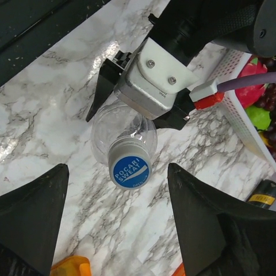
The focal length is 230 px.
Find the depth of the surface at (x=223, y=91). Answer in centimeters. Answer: around 15.9 cm
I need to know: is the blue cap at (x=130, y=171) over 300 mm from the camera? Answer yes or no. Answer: no
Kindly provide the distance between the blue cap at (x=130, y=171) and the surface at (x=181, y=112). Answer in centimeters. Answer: around 6.1 cm
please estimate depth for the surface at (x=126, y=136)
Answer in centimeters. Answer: around 17.2 cm
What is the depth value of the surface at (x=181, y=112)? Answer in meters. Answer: around 0.175 m
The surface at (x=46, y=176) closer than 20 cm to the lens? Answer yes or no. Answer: yes
